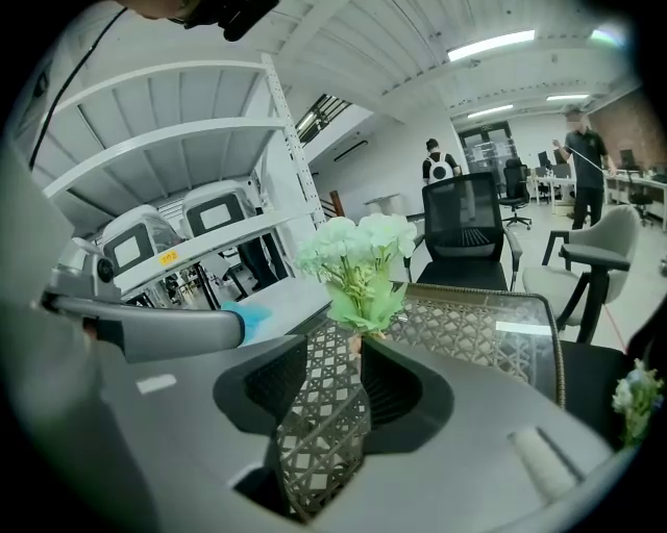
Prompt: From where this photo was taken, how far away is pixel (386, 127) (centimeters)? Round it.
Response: 289 centimeters

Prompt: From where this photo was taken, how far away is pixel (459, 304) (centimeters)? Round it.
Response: 34 centimeters

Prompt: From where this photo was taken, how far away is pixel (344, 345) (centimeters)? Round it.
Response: 36 centimeters

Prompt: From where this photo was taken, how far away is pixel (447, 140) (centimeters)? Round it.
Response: 228 centimeters

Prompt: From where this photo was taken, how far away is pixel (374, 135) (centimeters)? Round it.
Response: 313 centimeters

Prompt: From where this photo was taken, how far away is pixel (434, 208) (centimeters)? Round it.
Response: 88 centimeters

